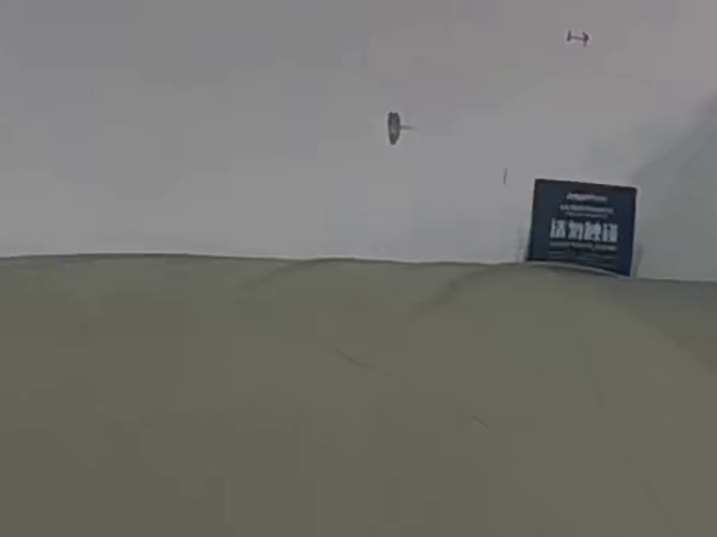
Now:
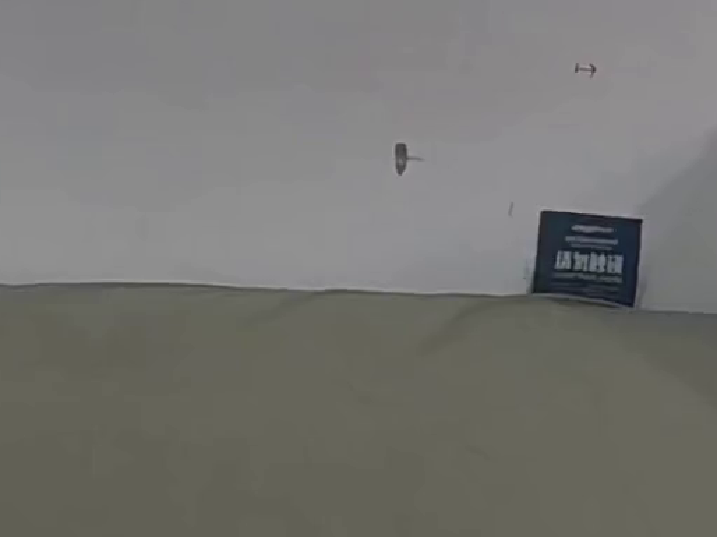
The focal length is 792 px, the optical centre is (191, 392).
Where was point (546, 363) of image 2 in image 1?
[539, 329]
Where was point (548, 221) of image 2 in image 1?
[543, 190]
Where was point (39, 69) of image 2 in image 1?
[30, 43]
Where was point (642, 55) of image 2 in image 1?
[634, 24]
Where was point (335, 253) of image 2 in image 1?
[328, 223]
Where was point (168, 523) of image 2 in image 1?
[159, 484]
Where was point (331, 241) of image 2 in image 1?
[324, 212]
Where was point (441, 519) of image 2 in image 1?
[433, 479]
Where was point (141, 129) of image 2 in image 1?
[133, 102]
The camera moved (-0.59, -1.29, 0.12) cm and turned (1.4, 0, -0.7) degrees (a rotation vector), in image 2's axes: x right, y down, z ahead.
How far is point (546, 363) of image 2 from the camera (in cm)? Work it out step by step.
Match in image 1: (539, 329)
Lens distortion: too large to triangulate
Estimated depth ≈ 79.1 cm
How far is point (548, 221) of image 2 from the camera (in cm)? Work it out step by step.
Match in image 1: (543, 190)
Lens distortion: too large to triangulate
Estimated depth ≈ 107.8 cm
